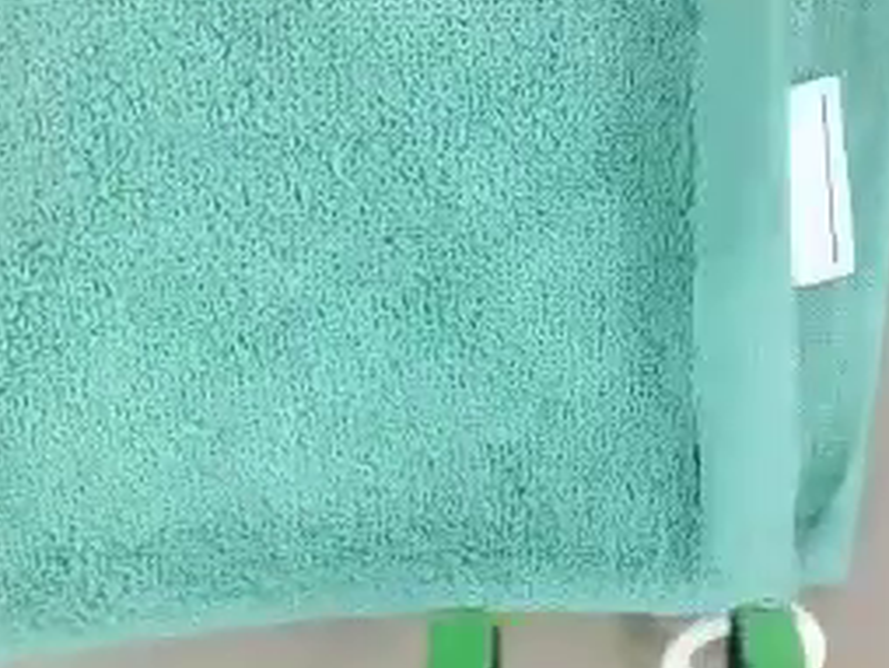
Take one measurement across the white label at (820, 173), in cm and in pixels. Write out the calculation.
True size ≈ 3.2 cm
Opposite edges: (820, 78), (820, 281)
Size in pixels = 281 - 78 = 203 px
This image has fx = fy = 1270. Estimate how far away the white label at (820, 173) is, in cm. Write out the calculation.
Depth = focal length · true size / size in pixels = 1270 · 3.2 / 203 = 20.0 cm
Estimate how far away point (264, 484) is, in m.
0.201
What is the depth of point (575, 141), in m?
0.185
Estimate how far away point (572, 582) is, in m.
0.213
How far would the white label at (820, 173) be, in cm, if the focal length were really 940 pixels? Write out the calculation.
Depth = focal length · true size / size in pixels = 940 · 3.2 / 203 = 14.8 cm
